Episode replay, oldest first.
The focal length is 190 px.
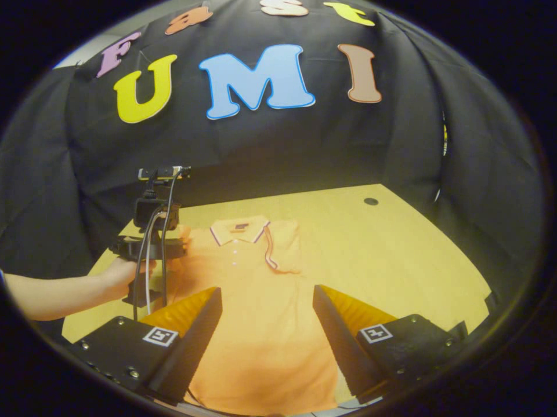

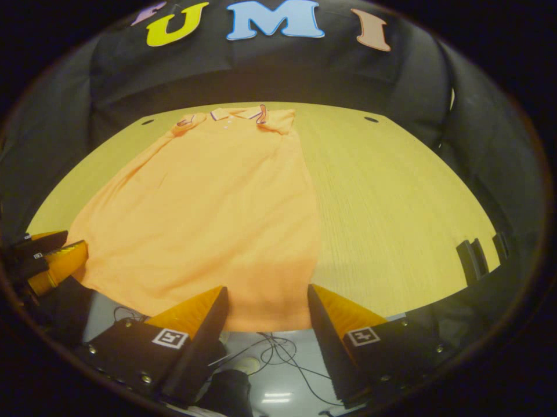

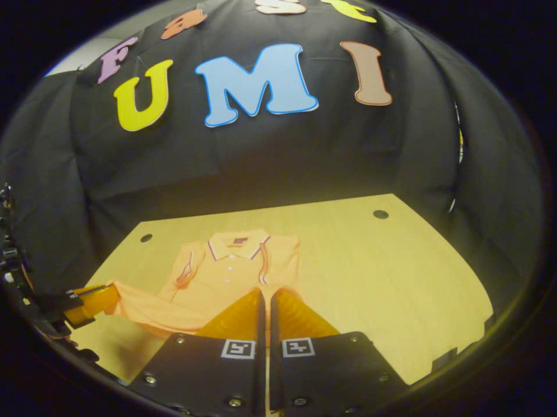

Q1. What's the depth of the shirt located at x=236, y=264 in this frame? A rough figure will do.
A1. Approx. 407 mm

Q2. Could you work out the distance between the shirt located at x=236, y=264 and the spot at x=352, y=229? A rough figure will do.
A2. Approx. 321 mm

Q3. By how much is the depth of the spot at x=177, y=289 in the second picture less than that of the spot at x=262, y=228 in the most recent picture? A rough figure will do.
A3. 412 mm

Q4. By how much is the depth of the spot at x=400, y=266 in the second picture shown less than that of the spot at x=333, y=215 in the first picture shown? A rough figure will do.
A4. 381 mm

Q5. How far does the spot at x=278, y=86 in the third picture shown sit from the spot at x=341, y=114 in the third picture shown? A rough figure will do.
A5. Approx. 215 mm

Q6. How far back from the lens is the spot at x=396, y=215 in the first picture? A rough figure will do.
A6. Approx. 500 mm

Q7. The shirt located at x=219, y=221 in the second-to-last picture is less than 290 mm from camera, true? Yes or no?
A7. Yes

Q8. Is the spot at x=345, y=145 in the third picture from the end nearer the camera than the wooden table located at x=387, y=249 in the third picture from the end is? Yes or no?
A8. No

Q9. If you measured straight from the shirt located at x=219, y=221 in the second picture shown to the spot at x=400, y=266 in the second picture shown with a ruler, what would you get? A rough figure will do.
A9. Approx. 197 mm

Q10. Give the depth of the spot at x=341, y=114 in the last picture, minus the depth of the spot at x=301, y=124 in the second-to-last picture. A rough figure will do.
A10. 73 mm

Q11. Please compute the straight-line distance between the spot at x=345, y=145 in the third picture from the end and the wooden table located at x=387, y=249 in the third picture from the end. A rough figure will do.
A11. Approx. 431 mm

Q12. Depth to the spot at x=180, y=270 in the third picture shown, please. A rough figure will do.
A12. Approx. 382 mm

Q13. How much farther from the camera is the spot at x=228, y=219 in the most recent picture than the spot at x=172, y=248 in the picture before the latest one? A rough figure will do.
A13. 452 mm

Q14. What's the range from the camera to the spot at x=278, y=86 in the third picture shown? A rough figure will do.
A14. Approx. 432 mm

